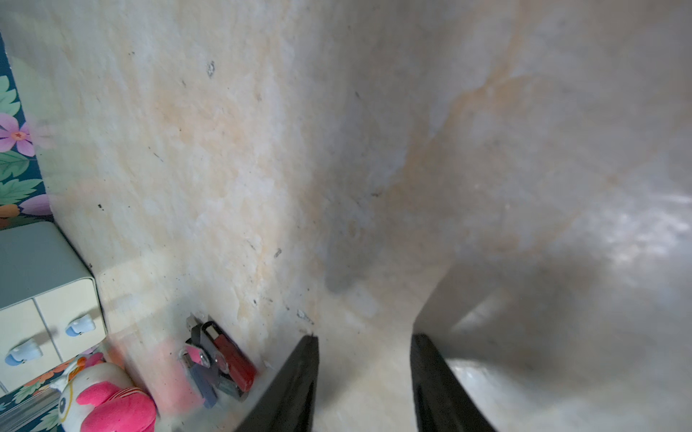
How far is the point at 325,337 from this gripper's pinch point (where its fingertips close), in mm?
32

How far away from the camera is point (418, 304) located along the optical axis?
89 mm

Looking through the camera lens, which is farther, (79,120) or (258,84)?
(79,120)

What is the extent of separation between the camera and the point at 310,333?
0.423 ft

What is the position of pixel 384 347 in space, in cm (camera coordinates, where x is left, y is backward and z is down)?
(-1.4, -10.4, 5.5)

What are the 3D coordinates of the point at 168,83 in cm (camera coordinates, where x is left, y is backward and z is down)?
(10.0, -13.1, -6.5)

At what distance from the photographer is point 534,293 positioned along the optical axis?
0.069 metres

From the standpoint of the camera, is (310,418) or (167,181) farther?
(167,181)

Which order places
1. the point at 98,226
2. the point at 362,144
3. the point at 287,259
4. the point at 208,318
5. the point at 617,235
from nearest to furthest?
the point at 617,235 < the point at 362,144 < the point at 287,259 < the point at 208,318 < the point at 98,226

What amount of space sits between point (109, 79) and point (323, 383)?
23.0 centimetres

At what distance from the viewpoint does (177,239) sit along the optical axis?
180 millimetres

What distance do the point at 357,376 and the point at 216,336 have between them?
0.402 ft

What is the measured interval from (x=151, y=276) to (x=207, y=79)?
0.211 m

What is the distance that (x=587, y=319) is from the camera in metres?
0.064

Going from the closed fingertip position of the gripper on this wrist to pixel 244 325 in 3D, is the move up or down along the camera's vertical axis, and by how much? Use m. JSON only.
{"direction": "down", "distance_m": 0.022}

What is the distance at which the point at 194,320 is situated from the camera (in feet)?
0.673

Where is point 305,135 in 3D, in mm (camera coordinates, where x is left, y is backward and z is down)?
(18, -94, -28)

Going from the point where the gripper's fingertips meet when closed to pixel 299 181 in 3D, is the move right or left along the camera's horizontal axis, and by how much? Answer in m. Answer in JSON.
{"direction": "left", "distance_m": 0.023}

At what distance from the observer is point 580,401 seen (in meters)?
0.071

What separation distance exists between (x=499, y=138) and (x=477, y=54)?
0.020 metres

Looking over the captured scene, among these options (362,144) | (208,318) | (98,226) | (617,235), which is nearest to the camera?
(617,235)

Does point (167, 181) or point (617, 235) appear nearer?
point (617, 235)

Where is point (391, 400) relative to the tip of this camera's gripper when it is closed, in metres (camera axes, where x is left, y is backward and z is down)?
(-0.017, -0.016, 0.030)

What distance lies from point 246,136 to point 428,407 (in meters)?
0.119

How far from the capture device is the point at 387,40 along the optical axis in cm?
7.0

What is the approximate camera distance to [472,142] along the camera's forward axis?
0.066 meters

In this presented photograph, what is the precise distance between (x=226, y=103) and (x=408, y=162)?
9.0 cm
